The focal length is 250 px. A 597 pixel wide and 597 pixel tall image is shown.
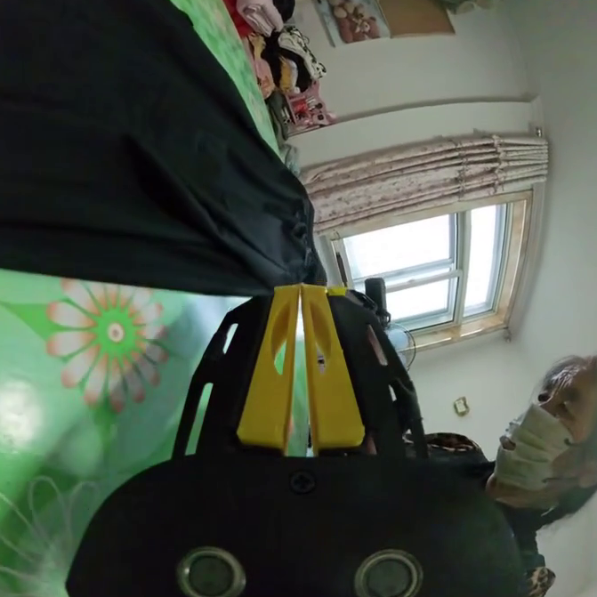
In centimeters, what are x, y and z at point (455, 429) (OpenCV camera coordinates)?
(169.1, 140.8, 215.8)

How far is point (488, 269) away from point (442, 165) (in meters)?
1.784

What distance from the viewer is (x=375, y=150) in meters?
1.627

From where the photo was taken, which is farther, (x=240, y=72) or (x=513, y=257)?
(x=513, y=257)

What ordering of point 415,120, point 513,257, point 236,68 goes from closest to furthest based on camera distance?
point 236,68 < point 415,120 < point 513,257

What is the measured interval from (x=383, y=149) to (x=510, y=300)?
247.6 cm

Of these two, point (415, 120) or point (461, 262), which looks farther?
point (461, 262)

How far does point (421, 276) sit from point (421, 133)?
1585mm

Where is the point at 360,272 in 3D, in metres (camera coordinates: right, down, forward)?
(0.700, -0.287, 2.742)

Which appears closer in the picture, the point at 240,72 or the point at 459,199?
the point at 240,72

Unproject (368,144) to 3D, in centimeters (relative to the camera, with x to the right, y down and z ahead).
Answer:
(53.4, -114.4, 161.1)

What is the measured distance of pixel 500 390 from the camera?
2220 millimetres

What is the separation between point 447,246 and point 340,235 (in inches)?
52.61

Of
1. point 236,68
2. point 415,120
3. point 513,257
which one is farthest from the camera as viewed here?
point 513,257

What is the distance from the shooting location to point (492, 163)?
1.402 metres

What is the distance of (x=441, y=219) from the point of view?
222.4 centimetres

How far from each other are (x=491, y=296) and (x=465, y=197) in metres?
1.812

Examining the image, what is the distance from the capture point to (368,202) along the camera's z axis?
5.829ft

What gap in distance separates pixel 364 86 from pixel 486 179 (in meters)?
1.188

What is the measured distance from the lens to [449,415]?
2.308 m

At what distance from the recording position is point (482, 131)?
138.5 centimetres

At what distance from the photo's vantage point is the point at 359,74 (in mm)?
1364

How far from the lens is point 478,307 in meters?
2.894
